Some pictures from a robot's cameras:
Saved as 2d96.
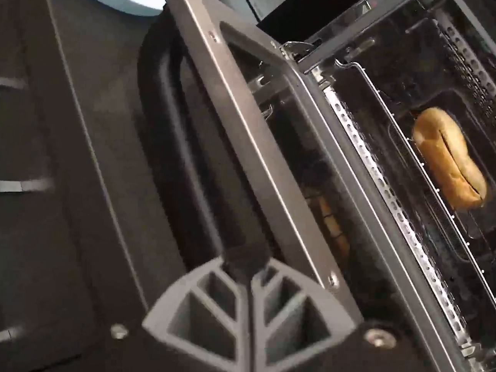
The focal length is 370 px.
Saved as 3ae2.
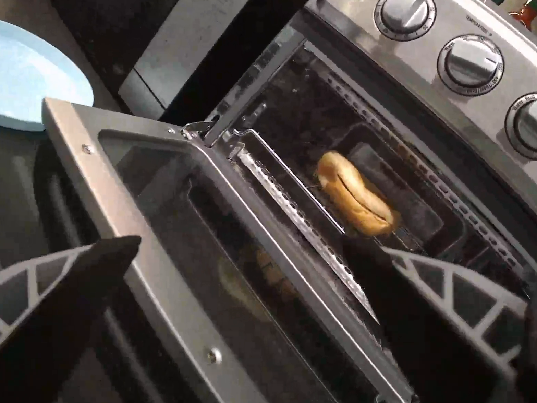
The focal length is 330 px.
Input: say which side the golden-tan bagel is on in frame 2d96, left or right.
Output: right
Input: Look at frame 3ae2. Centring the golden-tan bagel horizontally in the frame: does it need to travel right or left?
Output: left
